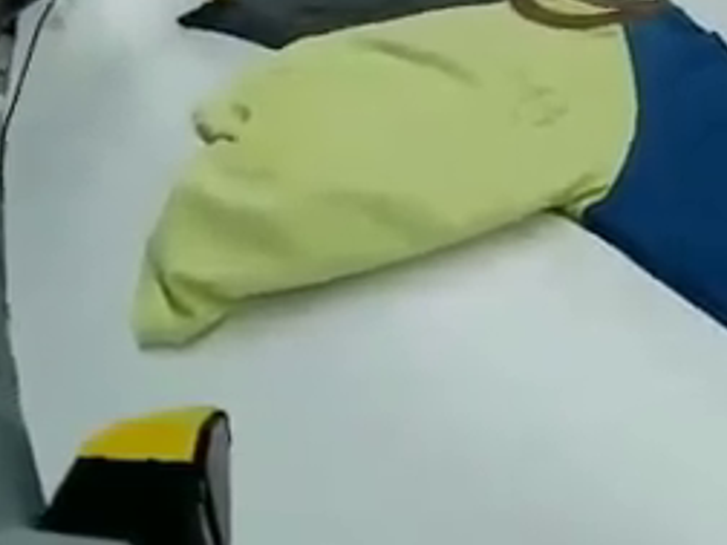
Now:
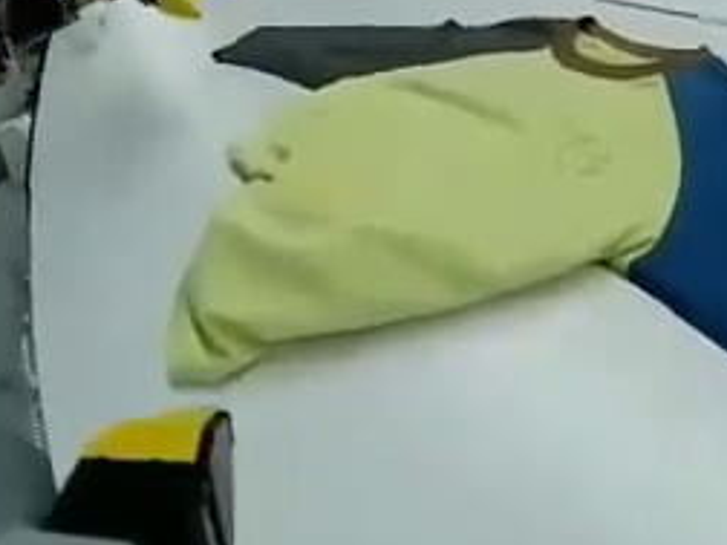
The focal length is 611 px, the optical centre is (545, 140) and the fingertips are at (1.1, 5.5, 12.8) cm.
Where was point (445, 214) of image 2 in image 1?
[403, 168]
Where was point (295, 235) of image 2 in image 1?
[258, 194]
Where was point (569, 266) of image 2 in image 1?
[522, 214]
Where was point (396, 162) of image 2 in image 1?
[356, 119]
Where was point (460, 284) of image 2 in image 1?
[416, 236]
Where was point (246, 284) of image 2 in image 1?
[210, 245]
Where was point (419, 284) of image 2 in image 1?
[377, 238]
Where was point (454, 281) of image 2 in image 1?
[411, 234]
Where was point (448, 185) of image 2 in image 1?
[407, 140]
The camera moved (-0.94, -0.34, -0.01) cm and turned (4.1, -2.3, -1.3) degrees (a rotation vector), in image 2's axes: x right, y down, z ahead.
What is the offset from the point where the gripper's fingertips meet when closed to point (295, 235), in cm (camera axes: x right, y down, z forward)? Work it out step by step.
Same point in image 1: (258, 194)
Lens distortion: too large to triangulate
Estimated depth: about 26.4 cm
Right of the camera: about -11.6 cm
Down from the camera: about 4.4 cm
Offset = (right, down, depth) - fingertips = (-11.6, 4.4, 26.4) - (1.1, 5.5, 12.8) = (-12.7, -1.1, 13.6) cm
If I closed now, would that point be between the fingertips? no
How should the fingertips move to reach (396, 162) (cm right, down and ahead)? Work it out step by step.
Same point in image 1: (356, 119)
Lens distortion: too large to triangulate
Estimated depth: about 36.5 cm
Right of the camera: about -9.1 cm
Down from the camera: about 1.4 cm
Offset = (right, down, depth) - fingertips = (-9.1, 1.4, 36.5) - (1.1, 5.5, 12.8) = (-10.2, -4.1, 23.7) cm
If I closed now, would that point be between the fingertips? no
